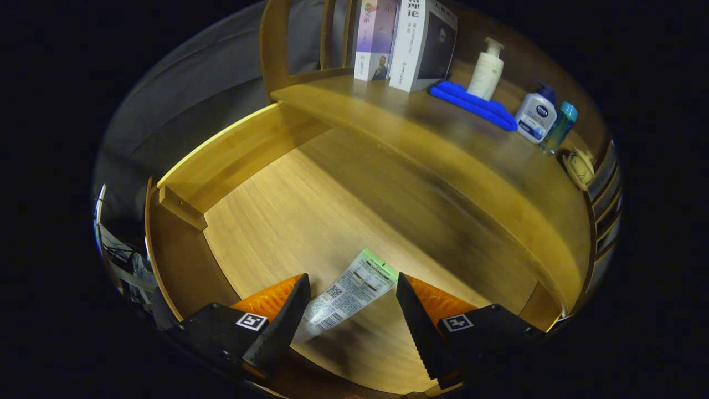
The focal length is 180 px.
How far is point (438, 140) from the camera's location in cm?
13.1

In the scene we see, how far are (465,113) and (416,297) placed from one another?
24.1 cm

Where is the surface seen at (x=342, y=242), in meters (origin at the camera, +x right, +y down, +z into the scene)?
(-0.019, 0.044, 0.193)

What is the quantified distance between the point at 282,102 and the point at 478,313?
11.54 inches

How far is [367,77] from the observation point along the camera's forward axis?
20.5 centimetres

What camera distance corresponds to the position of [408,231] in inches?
8.06

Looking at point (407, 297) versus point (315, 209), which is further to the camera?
point (315, 209)

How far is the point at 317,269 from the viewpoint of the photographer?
176 mm

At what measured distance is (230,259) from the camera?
0.170m

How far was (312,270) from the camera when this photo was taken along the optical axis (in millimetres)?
175

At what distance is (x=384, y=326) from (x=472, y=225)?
0.181m

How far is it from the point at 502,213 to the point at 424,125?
0.109 metres

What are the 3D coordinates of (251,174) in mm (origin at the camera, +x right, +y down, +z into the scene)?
(-158, -54, 229)

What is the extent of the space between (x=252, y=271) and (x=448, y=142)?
24.6cm

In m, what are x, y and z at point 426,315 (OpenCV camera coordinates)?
(0.037, 0.067, 0.077)

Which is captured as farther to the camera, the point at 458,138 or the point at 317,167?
the point at 317,167

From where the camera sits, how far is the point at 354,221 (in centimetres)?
20.6

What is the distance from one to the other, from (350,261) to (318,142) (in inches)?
8.30

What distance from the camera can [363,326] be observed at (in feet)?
0.476

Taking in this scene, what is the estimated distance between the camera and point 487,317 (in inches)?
2.08

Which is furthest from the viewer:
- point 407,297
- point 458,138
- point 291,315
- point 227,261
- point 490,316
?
point 227,261

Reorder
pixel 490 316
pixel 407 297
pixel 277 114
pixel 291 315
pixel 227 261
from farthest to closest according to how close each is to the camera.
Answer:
pixel 277 114 → pixel 227 261 → pixel 407 297 → pixel 291 315 → pixel 490 316
